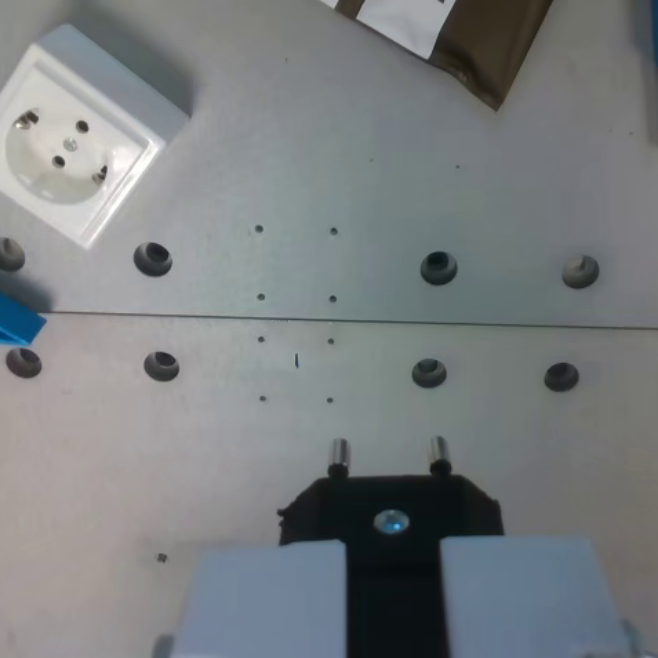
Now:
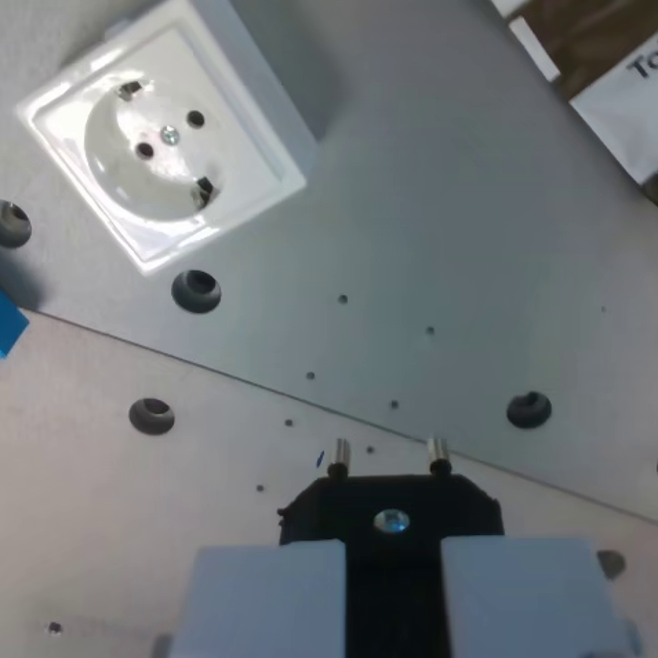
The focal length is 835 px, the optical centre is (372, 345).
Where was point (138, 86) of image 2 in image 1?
[35, 117]
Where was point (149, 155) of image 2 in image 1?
[63, 163]
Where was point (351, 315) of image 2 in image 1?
[270, 238]
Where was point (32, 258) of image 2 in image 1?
[33, 273]
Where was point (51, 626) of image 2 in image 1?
[159, 557]
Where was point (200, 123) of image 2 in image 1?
[86, 128]
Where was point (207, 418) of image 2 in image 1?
[201, 355]
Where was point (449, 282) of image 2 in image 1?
[330, 187]
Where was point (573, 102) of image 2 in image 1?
[358, 17]
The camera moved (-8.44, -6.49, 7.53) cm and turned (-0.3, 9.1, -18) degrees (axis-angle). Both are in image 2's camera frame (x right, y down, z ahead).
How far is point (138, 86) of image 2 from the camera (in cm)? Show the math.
Same point in image 1: (35, 117)
Lens distortion: small
Corrected for the turn = (35, 117) rotated by (0.3, -9.1, 18) degrees = (-32, -26)
Disparity in x = -32 − 138 = -170 px
Pixels from centre = -32 − 372 = -404 px
Depth = (focal length × move right − pixels from centre × move ahead) ÷ disparity = (835 × (-8.44) − (-404) × 7.53) ÷ (-170) = (-7047.4 − (-3042.12)) ÷ (-170) = -4005.28 ÷ (-170) = 23.6 cm
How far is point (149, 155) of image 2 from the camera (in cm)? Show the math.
Same point in image 1: (63, 163)
Lens distortion: small
Corrected for the turn = (63, 163) rotated by (0.3, -9.1, 18) degrees = (-17, 31)
Disparity in x = -17 − 149 = -166 px
Pixels from centre = -17 − 372 = -389 px
Depth = (focal length × move right − pixels from centre × move ahead) ÷ disparity = (835 × (-8.44) − (-389) × 7.53) ÷ (-166) = (-7047.4 − (-2929.17)) ÷ (-166) = -4118.23 ÷ (-166) = 24.8 cm
